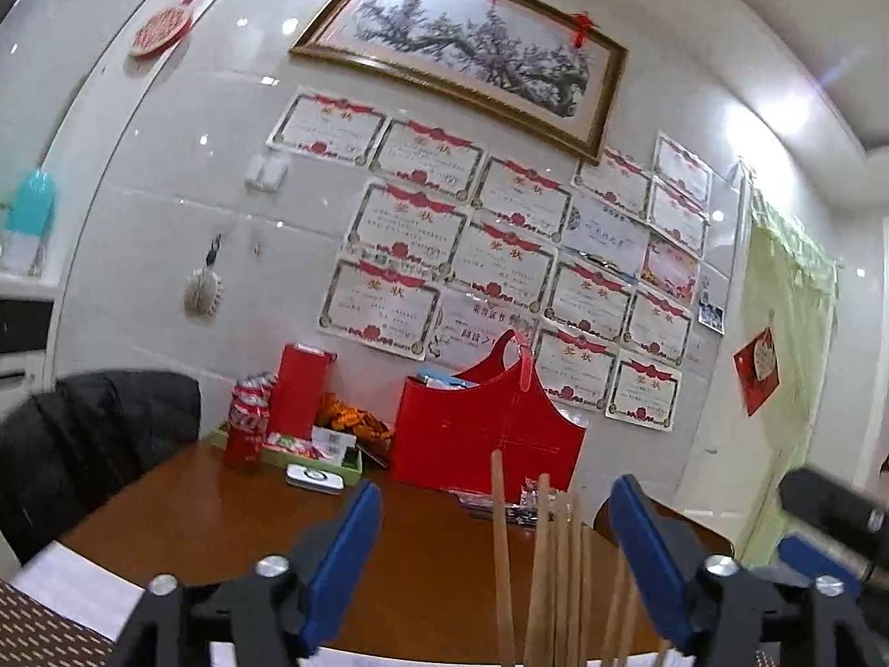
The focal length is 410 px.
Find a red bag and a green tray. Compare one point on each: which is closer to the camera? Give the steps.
Red bag: pixel (448, 434), depth ~ 81.1 cm
Green tray: pixel (349, 470), depth ~ 67.3 cm
Depths: 67.3 < 81.1
Closer: green tray
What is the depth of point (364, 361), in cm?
92.7
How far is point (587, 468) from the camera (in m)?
1.159
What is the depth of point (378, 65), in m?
0.814
